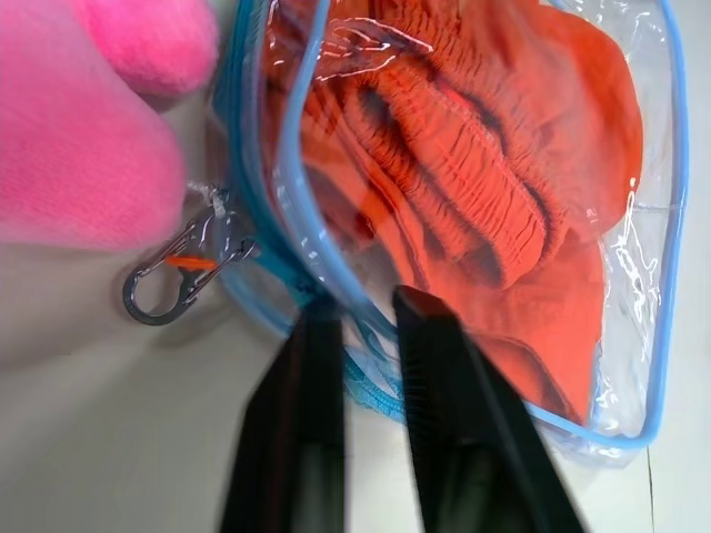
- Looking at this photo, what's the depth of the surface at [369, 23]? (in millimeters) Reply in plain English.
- The surface at [369, 23] has a depth from the camera of 144 mm.
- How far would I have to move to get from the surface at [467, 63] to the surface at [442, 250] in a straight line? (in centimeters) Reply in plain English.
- The Euclidean distance from the surface at [467, 63] to the surface at [442, 250] measures 7.0 cm.
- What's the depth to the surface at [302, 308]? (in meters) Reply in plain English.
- Looking through the camera, the surface at [302, 308] is about 0.081 m away.
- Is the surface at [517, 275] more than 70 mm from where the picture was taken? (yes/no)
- Yes
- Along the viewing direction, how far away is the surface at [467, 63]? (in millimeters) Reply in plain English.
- The camera is separated from the surface at [467, 63] by 158 mm.
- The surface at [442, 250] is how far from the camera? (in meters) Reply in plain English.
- Along the camera's viewing axis, the surface at [442, 250] is 0.145 m out.
